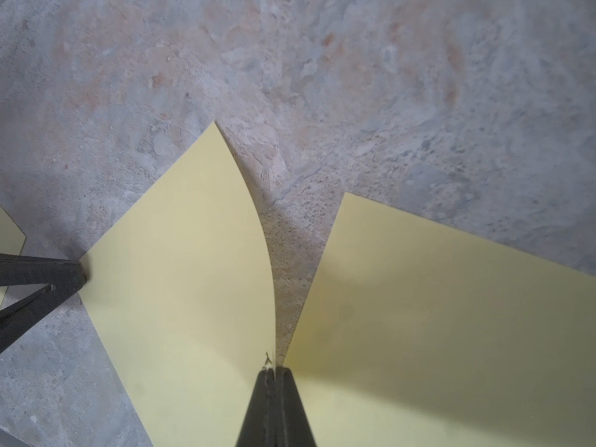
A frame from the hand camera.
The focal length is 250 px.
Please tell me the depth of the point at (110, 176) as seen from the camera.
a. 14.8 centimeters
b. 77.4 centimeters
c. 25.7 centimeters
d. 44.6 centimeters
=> a. 14.8 centimeters
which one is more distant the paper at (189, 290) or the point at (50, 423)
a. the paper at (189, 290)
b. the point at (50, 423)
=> b. the point at (50, 423)
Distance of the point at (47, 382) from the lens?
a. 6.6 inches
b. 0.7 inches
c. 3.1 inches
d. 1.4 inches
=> a. 6.6 inches
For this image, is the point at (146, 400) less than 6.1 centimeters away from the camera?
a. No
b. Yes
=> a. No
